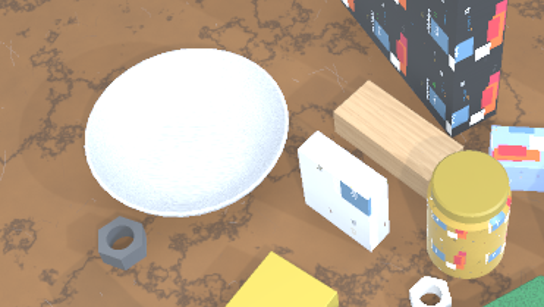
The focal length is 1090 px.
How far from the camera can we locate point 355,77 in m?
1.09

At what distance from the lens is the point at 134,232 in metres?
0.99

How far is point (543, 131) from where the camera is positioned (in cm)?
97.9

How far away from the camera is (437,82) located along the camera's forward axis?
99.7 cm

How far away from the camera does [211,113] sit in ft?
3.53

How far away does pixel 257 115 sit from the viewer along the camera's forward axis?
3.461 feet

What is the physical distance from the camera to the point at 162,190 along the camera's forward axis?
1031 mm

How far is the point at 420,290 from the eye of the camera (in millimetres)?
933
